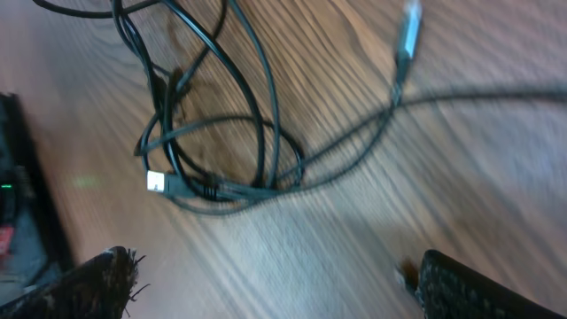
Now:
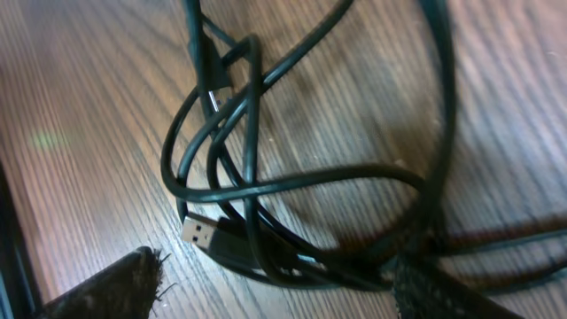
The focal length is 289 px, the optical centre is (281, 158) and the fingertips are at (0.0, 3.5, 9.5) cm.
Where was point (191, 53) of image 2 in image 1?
[149, 87]
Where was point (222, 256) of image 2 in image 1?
[175, 196]
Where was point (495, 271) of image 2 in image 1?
[333, 167]
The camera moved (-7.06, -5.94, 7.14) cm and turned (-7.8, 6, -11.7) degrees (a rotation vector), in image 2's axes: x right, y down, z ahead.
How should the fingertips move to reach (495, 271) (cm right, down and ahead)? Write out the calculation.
Same point in image 1: (333, 167)
Lens distortion: small
With the camera's turn undone = (333, 167) rotated by (7.8, -6, 11.7) degrees = (304, 135)
Shift in x = 304 - 495 = -191 px
Pixels from centre = 304 - 281 = 23 px
Depth = (focal length · move right - pixels from centre · move ahead) / shift = (289 · (-7.06) - 23 · 7.14) / (-191) = (-2040.34 - 164.22) / (-191) = -2204.56 / (-191) = 11.5 cm
Right of the camera ≈ 8.7 cm
Down from the camera ≈ 4.6 cm
Offset = (right, down, depth) - fingertips = (8.7, 4.6, 11.5) - (0.0, 3.5, 9.5) = (8.7, 1.1, 2.0) cm
If I closed now, would that point be between the fingertips? no
